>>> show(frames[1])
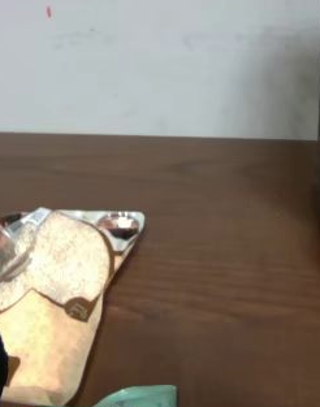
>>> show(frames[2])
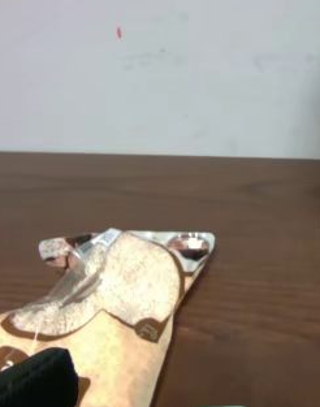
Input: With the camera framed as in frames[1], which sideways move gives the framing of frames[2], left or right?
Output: left
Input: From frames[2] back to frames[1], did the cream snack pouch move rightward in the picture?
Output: no
